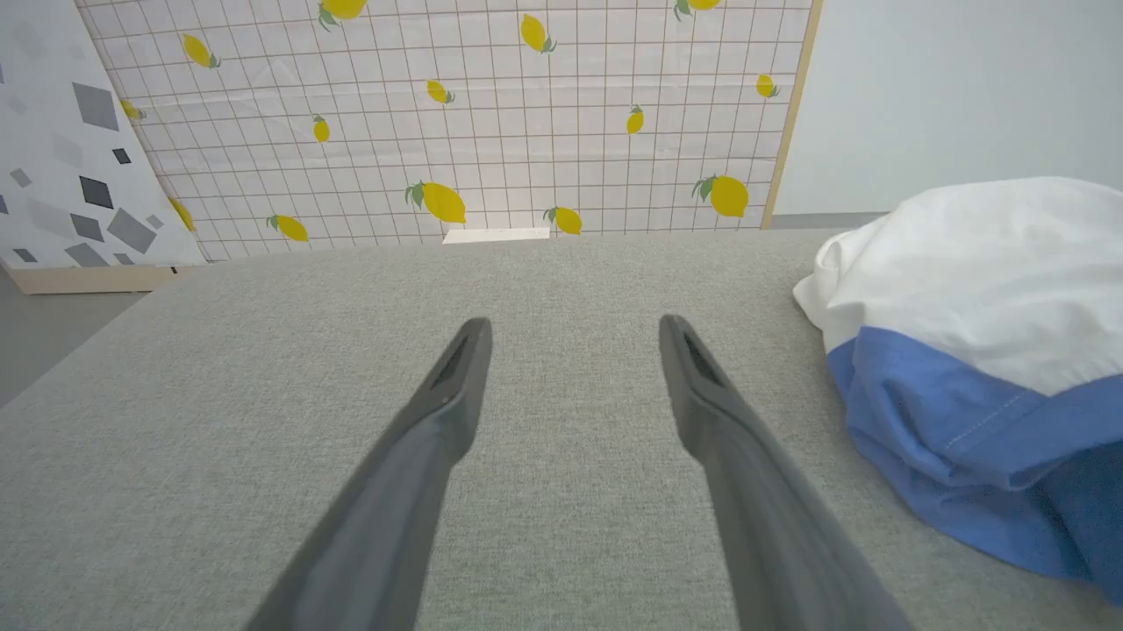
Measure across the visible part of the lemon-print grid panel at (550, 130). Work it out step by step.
Actual size ~ 124.4 cm
Opposite edges: (135, 130), (783, 130)
Size in pixels = 783 - 135 = 648 px
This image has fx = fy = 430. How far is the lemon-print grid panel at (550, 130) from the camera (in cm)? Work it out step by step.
Depth = focal length * actual size / size in pixels = 430 * 124.4 / 648 = 82.5 cm
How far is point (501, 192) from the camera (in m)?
0.879
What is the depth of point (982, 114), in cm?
93.6
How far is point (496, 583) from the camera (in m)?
0.157
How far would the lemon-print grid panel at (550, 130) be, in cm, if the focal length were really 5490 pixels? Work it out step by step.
Depth = focal length * actual size / size in pixels = 5490 * 124.4 / 648 = 1053.9 cm
